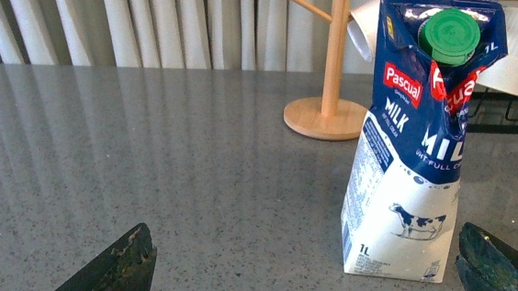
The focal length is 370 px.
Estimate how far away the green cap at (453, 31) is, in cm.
20.1
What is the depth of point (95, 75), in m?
0.685
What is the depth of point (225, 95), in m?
0.613
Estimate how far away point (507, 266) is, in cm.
8.0
